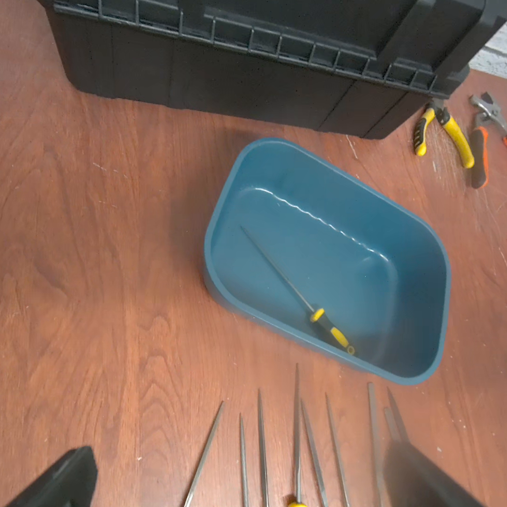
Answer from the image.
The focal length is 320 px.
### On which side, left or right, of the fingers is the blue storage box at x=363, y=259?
right

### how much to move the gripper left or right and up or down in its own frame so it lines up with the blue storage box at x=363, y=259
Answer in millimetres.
right: 141 mm, down: 65 mm

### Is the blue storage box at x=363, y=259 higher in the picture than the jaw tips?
yes

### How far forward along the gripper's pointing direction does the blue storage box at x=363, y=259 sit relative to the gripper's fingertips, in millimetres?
277 mm

